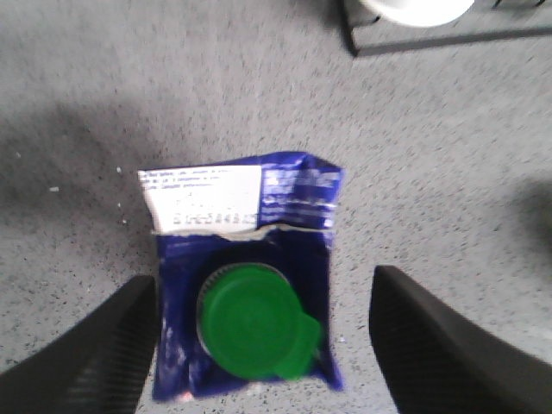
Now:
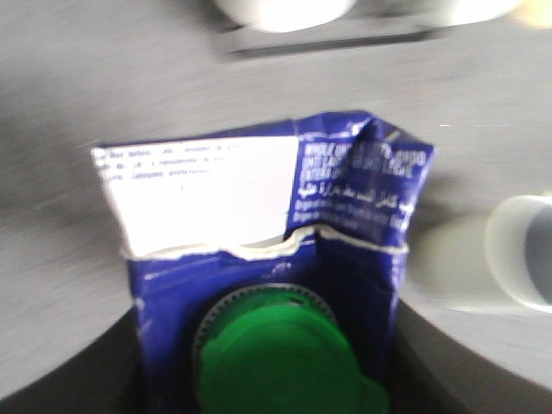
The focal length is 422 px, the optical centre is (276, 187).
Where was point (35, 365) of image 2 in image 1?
hidden
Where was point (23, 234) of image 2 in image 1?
hidden
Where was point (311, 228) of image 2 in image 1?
moved
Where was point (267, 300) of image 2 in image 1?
on the gripper
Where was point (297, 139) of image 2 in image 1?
moved
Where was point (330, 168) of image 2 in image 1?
moved
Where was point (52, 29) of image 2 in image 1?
[225, 20]
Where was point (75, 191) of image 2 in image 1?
hidden
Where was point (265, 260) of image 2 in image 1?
moved
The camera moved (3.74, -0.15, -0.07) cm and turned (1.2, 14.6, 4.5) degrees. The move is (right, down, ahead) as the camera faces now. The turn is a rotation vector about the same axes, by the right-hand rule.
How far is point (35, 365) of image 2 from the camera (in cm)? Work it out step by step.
Match in image 1: hidden, so can't triangulate
Estimated depth ≈ 29.2 cm
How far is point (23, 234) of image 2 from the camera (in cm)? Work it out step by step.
Match in image 1: hidden, so can't triangulate
Estimated depth ≈ 31.3 cm
